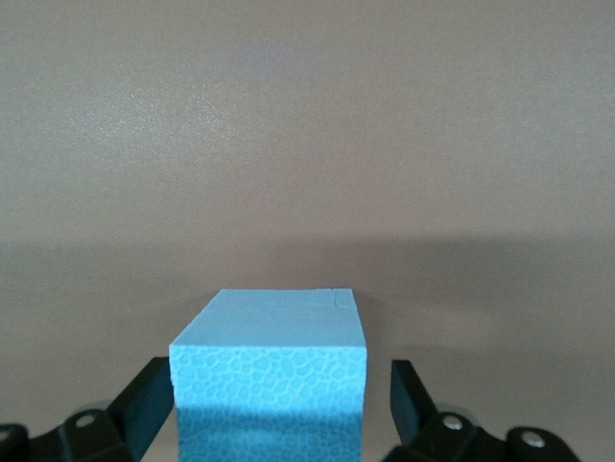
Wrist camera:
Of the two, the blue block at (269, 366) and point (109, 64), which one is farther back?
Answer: I'd go with point (109, 64).
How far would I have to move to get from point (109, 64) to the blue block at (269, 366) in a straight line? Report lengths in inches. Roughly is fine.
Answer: 6 in or so.
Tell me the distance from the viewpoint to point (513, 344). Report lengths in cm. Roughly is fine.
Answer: It's roughly 17 cm from the lens.
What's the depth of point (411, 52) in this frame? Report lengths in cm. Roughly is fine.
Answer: 16 cm from the camera.
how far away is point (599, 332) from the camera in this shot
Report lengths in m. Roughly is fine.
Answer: 0.17 m from the camera.
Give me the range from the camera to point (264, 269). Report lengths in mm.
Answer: It's roughly 167 mm from the lens.
